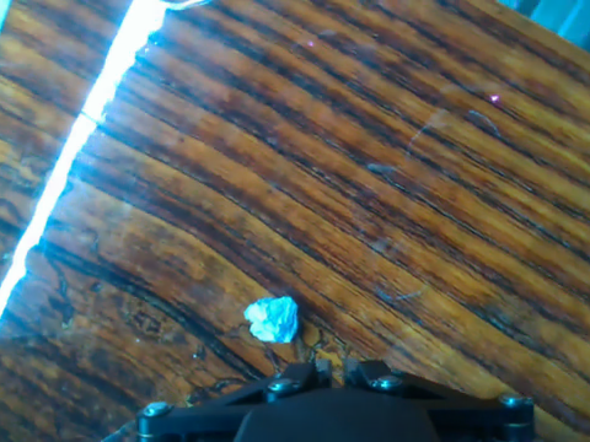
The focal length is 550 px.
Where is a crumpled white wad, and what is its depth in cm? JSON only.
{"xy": [273, 321], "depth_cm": 34.0}
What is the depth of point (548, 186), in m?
0.301
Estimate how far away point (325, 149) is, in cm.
32.0
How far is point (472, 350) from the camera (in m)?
0.325
